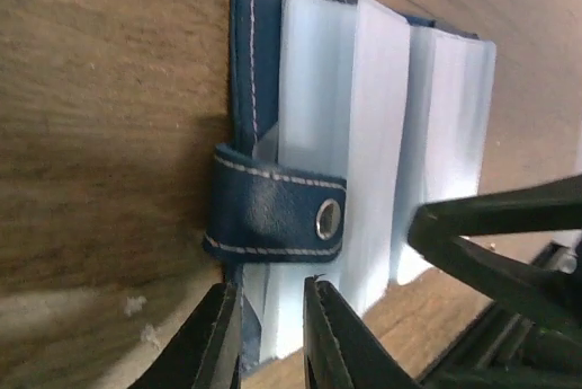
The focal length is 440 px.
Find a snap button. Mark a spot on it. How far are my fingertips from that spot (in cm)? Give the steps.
Where the fingertips would meet: pixel (273, 308), depth ≈ 9.5 cm
Snap button: pixel (329, 213), depth ≈ 10.7 cm
Ahead = object depth − fingertip depth = 10.7 − 9.5 = 1.2 cm
Right of the fingertips ≈ 1.4 cm
Down from the fingertips ≈ -1.9 cm
Total distance = √(ahead² + right² + down²) = √(1.2² + 1.4² + (-1.9)²) = 2.6 cm
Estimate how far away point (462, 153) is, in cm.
18.7
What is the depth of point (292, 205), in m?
0.099
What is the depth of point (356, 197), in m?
0.122
